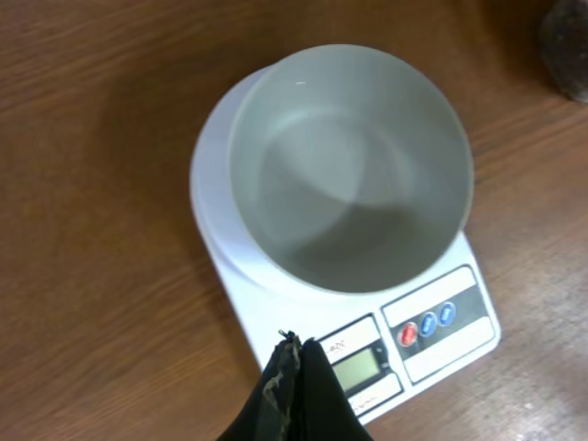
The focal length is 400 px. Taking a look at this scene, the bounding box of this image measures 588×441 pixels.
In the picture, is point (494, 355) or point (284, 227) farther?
point (494, 355)

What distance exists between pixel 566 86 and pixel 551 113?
23 millimetres

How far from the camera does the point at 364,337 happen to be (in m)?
0.240

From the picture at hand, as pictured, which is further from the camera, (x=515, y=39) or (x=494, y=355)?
(x=515, y=39)

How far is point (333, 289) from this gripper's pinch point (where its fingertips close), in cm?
8.0

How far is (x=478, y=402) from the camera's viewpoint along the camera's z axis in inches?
10.51

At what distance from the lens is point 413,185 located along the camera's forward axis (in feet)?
0.735

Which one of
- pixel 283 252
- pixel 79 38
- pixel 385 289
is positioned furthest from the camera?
pixel 79 38

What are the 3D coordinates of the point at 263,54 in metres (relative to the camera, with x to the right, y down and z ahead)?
(-0.021, -0.115, 0.277)

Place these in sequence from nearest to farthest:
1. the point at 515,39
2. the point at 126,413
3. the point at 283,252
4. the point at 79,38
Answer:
the point at 283,252
the point at 126,413
the point at 79,38
the point at 515,39

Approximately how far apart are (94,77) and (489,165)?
28.0 centimetres

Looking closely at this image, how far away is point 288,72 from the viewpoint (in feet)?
0.627

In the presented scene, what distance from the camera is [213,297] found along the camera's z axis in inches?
9.87

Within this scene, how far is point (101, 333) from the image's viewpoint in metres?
0.239

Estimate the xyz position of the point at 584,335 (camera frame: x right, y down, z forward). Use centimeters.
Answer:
(21.7, 8.5, 28.6)

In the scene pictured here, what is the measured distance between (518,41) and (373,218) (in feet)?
0.699

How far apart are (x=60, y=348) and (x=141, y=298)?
0.171 ft

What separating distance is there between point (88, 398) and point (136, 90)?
0.627 feet

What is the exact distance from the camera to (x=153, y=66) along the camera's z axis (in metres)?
0.264

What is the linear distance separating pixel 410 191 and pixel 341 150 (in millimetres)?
46

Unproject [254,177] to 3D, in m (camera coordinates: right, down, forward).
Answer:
(-0.021, -0.023, 0.215)

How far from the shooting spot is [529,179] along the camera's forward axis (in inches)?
11.62

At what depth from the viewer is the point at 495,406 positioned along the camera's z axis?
10.57 inches

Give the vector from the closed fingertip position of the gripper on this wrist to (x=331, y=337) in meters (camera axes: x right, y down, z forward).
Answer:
(0.020, 0.036, 0.141)

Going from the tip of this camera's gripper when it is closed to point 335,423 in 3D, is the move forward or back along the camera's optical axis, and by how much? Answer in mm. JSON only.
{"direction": "back", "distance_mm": 36}

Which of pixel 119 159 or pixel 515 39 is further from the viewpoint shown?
pixel 515 39

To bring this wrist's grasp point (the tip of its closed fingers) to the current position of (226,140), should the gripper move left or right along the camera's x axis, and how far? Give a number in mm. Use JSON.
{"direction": "left", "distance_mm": 39}
